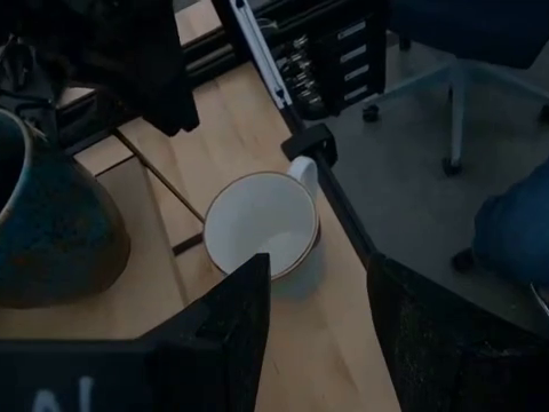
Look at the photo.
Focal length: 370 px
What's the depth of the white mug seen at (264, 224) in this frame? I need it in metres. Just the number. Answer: 0.308
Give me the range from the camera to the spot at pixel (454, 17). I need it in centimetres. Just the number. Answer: 86.7
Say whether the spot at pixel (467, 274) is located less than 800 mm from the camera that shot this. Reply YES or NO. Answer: NO.
